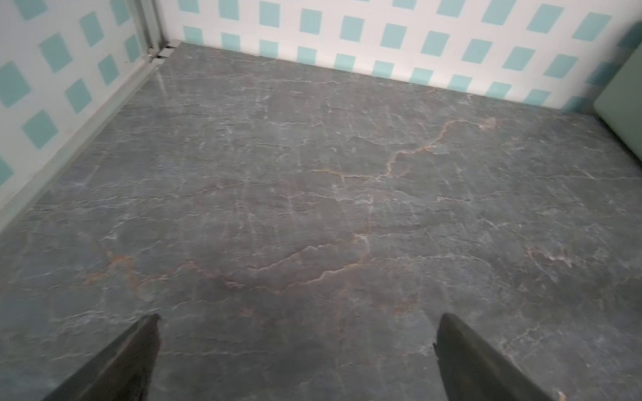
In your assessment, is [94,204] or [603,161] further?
[603,161]

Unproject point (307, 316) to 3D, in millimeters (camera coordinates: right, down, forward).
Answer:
(-10, 72, 192)

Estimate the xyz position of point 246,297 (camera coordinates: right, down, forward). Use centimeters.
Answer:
(-5.2, 6.1, 19.1)

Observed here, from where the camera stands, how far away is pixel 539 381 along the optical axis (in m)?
0.20

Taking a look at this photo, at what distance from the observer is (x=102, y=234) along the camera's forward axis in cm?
19.5

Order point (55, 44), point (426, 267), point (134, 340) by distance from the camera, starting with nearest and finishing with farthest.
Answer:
point (134, 340), point (426, 267), point (55, 44)

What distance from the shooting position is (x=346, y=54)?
16.11 inches

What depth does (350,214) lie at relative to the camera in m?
0.24

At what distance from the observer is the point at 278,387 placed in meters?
0.17

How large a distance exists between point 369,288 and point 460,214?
0.12 m

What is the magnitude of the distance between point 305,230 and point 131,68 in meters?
0.36

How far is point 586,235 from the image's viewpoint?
279mm

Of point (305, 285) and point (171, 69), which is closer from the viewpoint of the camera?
point (305, 285)

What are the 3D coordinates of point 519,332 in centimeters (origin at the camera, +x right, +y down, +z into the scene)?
(13.7, 8.5, 21.4)

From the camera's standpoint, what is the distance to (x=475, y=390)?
85 millimetres

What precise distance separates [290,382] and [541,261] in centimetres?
22.5

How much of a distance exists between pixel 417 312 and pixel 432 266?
3.9 centimetres

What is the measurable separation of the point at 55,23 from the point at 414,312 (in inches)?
16.52

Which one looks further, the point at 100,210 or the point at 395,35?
the point at 395,35

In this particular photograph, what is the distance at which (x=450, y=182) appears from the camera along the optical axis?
0.951ft

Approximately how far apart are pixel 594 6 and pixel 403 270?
408mm

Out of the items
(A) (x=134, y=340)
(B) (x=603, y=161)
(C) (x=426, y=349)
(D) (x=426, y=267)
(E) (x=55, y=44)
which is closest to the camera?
(A) (x=134, y=340)

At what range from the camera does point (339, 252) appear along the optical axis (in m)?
0.22
